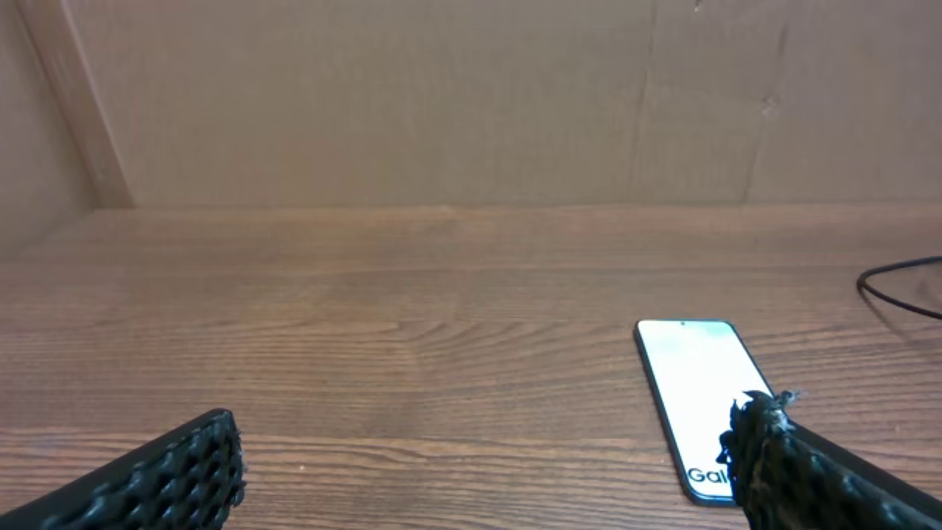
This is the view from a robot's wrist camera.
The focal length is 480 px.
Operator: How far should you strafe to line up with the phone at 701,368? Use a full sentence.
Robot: The TCP must translate sideways to align with the phone at 701,368, by 162 mm right.
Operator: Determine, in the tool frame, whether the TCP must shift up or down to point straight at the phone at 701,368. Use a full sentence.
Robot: For pointing at the phone at 701,368, the required vertical shift in the tool frame is down.
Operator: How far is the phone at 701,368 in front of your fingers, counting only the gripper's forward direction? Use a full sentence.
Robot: In the gripper's forward direction, the gap from the tips to the phone at 701,368 measures 200 mm.
